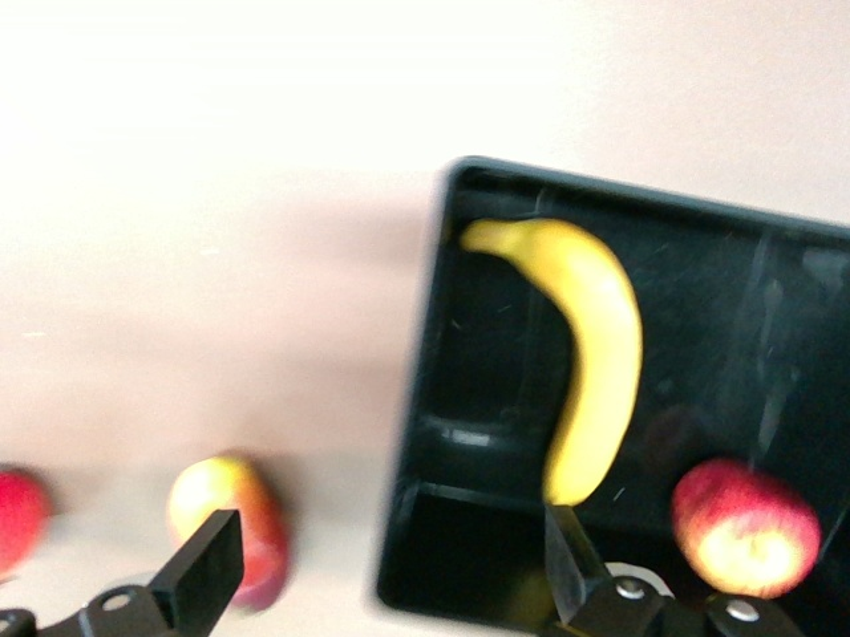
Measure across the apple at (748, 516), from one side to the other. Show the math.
Actual size ≈ 7.6 cm
Edge pixels: (716, 588), (768, 475)
Size in the image = √((768 - 716)² + (588 - 475)²) = 124 px
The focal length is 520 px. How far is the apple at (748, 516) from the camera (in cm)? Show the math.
Distance = focal length · actual size / size in the image = 520 · 7.6 / 124 = 31.9 cm
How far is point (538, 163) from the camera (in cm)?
28.8
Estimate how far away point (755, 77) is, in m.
0.27
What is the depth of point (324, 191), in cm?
30.2
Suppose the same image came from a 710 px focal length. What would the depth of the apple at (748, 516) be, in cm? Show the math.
Distance = focal length · actual size / size in the image = 710 · 7.6 / 124 = 43.5 cm
